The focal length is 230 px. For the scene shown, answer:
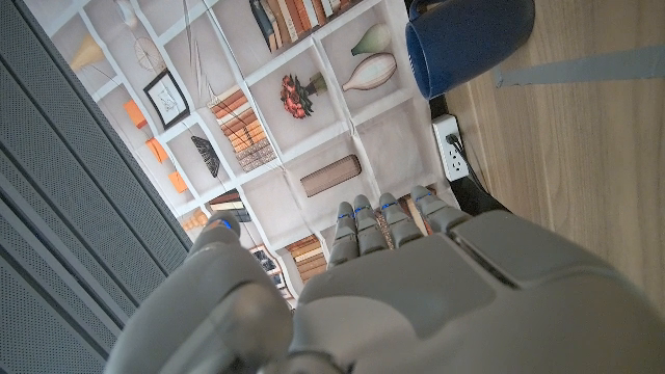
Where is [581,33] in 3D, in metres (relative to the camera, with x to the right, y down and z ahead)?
(0.204, -0.119, 0.187)

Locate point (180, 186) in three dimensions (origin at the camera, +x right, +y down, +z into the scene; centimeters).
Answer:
(-44.9, -2.1, 70.2)

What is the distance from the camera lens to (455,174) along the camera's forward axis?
1.836 feet

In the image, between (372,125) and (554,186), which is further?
(372,125)

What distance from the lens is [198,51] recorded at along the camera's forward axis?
56.2cm

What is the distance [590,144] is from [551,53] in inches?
3.41

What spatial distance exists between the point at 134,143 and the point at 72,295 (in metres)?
0.83

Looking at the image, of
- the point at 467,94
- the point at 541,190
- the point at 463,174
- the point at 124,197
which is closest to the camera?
the point at 541,190

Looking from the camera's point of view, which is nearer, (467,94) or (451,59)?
(451,59)

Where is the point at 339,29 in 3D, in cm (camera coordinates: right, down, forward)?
(2.4, -32.4, 49.5)

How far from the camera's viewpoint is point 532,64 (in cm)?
24.8

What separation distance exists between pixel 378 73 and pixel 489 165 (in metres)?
0.29

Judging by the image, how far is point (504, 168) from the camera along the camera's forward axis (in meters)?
0.38

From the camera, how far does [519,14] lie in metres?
0.23

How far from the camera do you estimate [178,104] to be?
614mm

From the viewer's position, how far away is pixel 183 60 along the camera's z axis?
0.57 meters

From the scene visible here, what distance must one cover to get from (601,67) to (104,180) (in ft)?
5.96

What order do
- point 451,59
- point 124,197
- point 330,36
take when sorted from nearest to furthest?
point 451,59, point 330,36, point 124,197

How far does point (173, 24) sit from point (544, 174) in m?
0.77

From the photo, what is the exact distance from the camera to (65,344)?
0.94 m

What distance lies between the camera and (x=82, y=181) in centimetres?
118.2

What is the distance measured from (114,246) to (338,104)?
1.40 m

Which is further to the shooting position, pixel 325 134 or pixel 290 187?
pixel 290 187
